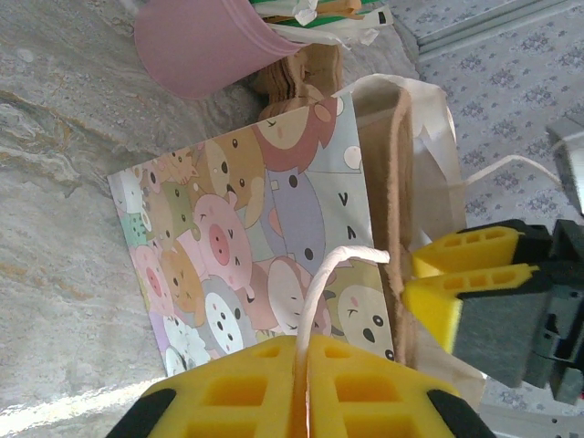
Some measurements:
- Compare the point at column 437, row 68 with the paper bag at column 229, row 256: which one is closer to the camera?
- The paper bag at column 229, row 256 is the nearer one.
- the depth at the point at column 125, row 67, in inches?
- 13.5 inches or so.
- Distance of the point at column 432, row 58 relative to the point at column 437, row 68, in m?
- ~0.034 metres
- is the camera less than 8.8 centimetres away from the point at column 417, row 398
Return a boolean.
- true
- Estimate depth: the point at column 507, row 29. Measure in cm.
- 79.0 centimetres or so.
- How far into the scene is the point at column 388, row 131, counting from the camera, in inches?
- Its depth is about 5.8 inches.
